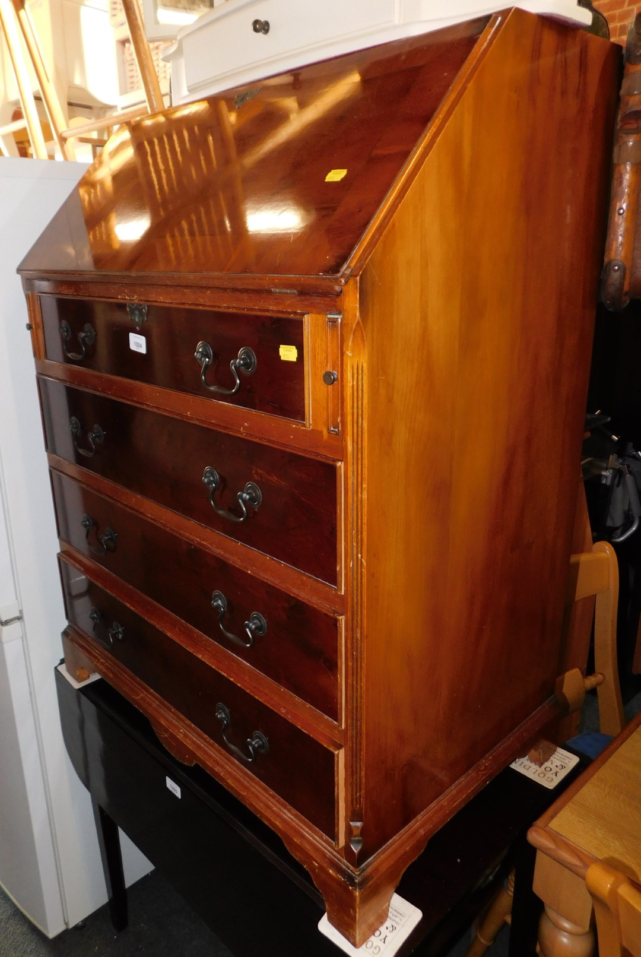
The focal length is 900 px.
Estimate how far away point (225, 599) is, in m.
1.227
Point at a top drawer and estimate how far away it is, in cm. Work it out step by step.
Location: (180, 349)
Endpoints: (44, 323), (302, 372)
Size in pixels = sqrt((302 - 44)^2 + (372 - 323)^2) = 263 px
Actual size: about 33.8 cm
Distance from the camera = focal length * actual size / size in pixels = 900 * 33.8 / 263 = 115.7 cm
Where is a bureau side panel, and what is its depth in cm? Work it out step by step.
Location: (481, 412)
Endpoints: (424, 832), (533, 16)
Size in pixels = sqrt((533 - 424)^2 + (832 - 16)^2) = 823 px
Actual size: about 100.4 cm
Distance from the camera = focal length * actual size / size in pixels = 900 * 100.4 / 823 = 109.8 cm
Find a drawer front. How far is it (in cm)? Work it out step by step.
Location: (194, 460)
Endpoints: (42, 406), (335, 532)
Size in pixels = sqrt((335 - 42)^2 + (532 - 406)^2) = 319 px
Actual size: about 42.2 cm
Distance from the camera = focal length * actual size / size in pixels = 900 * 42.2 / 319 = 119.1 cm
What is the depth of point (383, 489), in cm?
100.2
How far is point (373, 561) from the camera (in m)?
1.016
